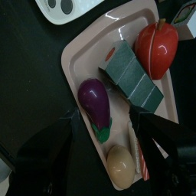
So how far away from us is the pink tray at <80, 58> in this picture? It's 0.191 m away.
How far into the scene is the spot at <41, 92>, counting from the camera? I'd estimate 0.193 m.
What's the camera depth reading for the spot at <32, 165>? I'd say 0.069 m.
